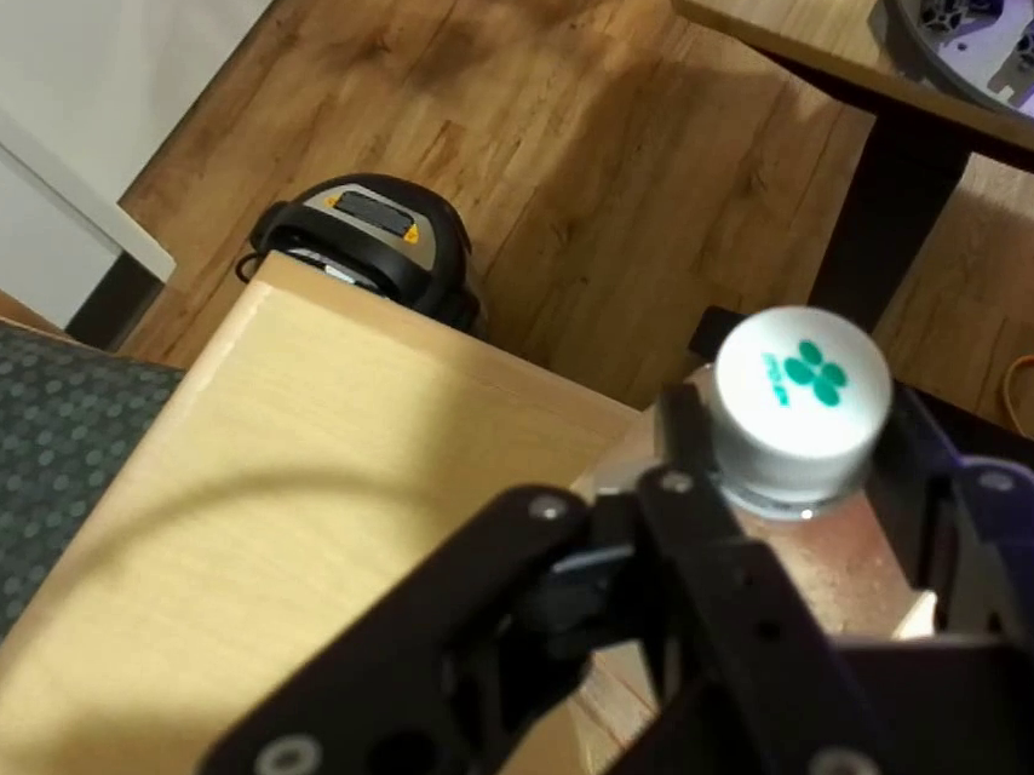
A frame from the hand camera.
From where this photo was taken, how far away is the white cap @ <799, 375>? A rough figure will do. 6 inches
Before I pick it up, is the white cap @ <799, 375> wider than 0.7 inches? yes
